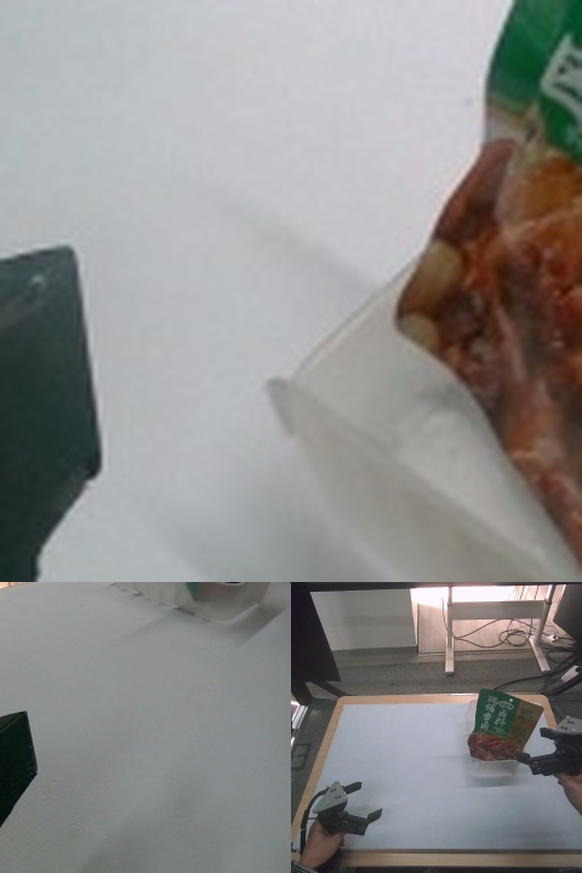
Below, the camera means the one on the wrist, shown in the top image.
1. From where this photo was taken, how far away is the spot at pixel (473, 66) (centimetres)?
43.4
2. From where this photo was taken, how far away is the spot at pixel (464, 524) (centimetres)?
22.8
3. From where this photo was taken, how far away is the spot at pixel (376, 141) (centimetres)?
41.2
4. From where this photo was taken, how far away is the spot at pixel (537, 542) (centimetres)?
29.1
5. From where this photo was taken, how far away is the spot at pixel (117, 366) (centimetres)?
35.9
